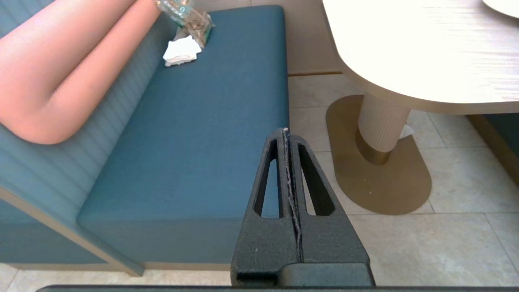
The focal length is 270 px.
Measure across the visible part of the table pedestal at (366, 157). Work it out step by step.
Physical size ~ 42.2 cm
Endpoints: (334, 168), (415, 143)
Size in the image = sqrt((415 - 334)**2 + (168 - 143)**2) = 85 px
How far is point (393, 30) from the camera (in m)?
0.482
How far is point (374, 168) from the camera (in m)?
1.199
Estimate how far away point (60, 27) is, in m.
0.578
